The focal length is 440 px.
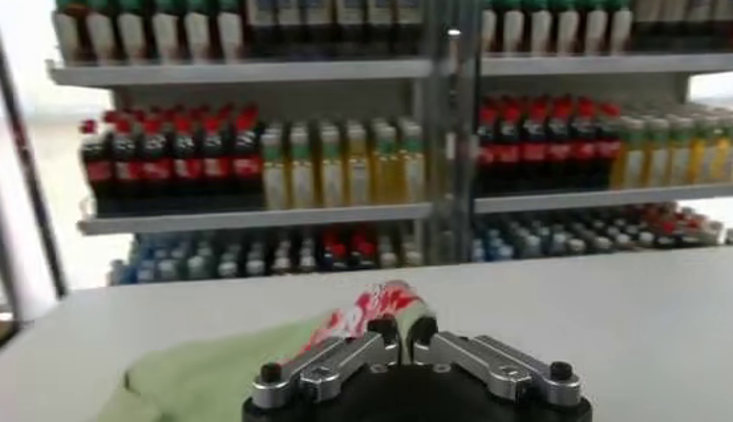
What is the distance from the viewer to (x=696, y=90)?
162.2cm

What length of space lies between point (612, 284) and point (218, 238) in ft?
3.525

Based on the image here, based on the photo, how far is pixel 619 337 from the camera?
0.466 m

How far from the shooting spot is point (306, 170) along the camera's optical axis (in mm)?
1122

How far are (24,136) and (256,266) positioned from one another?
0.586 meters

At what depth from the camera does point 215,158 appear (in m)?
1.091

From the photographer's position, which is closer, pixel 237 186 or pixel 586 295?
pixel 586 295

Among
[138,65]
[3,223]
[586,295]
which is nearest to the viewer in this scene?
[586,295]

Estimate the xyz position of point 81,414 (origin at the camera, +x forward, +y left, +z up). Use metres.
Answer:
(0.384, 0.251, -0.180)

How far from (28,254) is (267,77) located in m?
1.411

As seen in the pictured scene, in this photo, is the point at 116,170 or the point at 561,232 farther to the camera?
the point at 561,232

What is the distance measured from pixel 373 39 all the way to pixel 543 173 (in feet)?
1.901

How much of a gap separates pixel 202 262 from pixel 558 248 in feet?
3.239

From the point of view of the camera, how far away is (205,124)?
43.65 inches

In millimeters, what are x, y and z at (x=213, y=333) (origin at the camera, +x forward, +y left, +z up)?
(495, 173, -139)

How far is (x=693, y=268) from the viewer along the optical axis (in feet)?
2.006

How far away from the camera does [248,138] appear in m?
1.093

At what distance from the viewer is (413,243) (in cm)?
128.7

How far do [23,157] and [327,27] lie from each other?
0.733 metres

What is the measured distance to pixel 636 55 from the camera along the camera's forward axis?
115.1 cm

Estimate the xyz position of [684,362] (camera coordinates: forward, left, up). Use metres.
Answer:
(0.424, -0.317, -0.151)

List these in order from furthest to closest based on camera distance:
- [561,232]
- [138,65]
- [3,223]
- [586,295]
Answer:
[3,223], [561,232], [138,65], [586,295]

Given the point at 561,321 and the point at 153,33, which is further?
the point at 153,33
